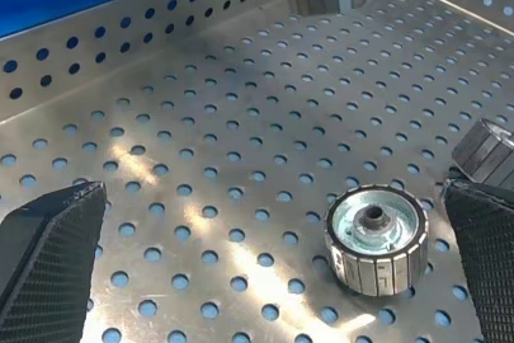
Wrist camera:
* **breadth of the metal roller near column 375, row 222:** 1.4 in
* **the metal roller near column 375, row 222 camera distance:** 7.4 in
